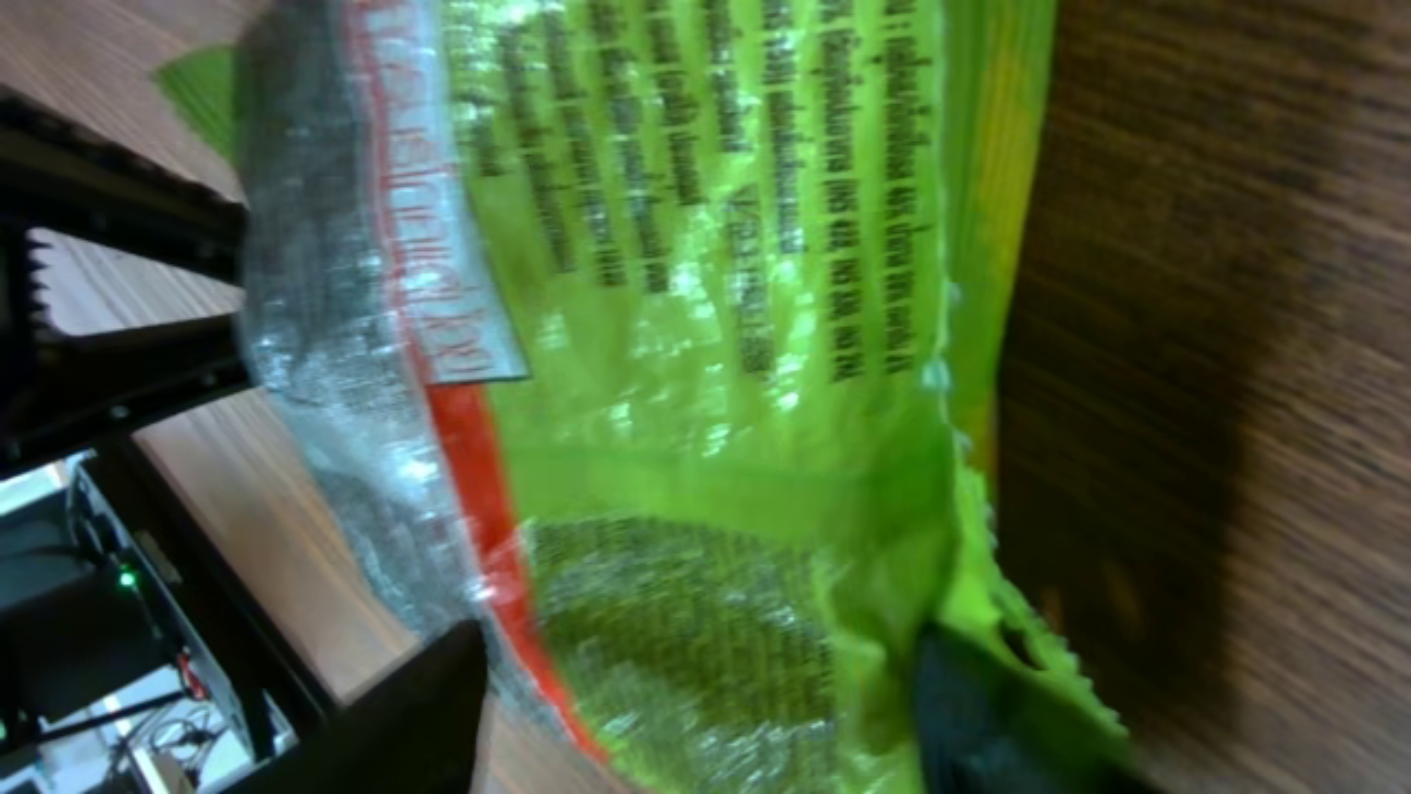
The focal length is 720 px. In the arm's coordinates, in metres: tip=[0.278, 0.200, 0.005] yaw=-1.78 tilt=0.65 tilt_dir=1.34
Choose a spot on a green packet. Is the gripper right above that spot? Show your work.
Green packet: at (746, 162)
Spot straight below the gripper: (697, 657)
Error right in the picture ≈ 0.007 m
Error up in the picture ≈ 0.064 m
Picture right, in the arm's axes = (cos(yaw), sin(yaw)) = (cos(-1.78), sin(-1.78)) = (-0.208, -0.978)
Picture up, in the arm's axes = (-sin(yaw), cos(yaw)) = (0.978, -0.208)
Move = error right · picture right + error up · picture up = 0.007 · (-0.208, -0.978) + 0.064 · (0.978, -0.208) = (0.061, -0.020) m
Goal = tip + move = (0.278, 0.200) + (0.061, -0.020) = (0.339, 0.180) m
Distance to move = √(0.061² + (-0.020)²) = 0.064 m
Lined up (within 0.02 m)? 0.064 ≥ 0.02, so no
